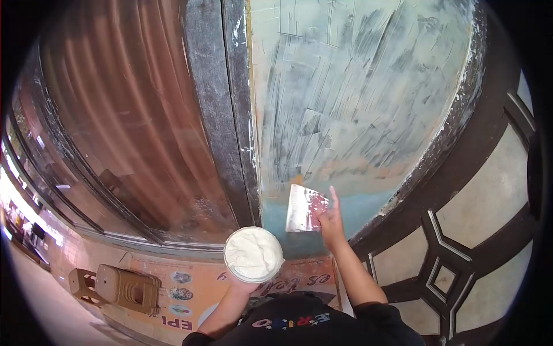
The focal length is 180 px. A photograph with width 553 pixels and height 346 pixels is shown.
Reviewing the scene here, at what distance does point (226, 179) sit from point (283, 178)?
0.539 ft

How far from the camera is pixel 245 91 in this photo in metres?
0.300

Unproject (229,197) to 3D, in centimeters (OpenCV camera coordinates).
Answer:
(-13.6, 7.3, 58.6)

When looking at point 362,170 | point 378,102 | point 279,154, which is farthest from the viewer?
point 362,170

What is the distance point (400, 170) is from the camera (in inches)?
19.85

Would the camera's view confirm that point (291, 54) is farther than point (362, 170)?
No

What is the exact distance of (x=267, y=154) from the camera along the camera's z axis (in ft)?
1.408

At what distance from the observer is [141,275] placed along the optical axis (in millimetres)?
1005

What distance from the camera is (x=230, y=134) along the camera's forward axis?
385mm

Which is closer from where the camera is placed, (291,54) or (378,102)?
(291,54)

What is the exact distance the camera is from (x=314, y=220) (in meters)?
0.435

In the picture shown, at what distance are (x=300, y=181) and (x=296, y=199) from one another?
0.076 metres

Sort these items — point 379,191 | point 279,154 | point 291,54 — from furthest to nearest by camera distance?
point 379,191
point 279,154
point 291,54

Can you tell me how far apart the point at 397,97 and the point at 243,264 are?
54.3cm

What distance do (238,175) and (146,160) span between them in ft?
2.030

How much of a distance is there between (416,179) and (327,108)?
47.4cm

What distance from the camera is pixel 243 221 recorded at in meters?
0.734

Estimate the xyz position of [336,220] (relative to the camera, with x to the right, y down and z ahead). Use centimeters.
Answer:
(16.7, 11.0, 41.0)

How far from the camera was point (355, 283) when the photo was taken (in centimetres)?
34.5

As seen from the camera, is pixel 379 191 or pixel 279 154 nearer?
pixel 279 154

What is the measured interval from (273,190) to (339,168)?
0.689ft

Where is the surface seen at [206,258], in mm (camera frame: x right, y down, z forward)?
(-483, 630, 1192)

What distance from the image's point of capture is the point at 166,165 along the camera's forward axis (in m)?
0.742
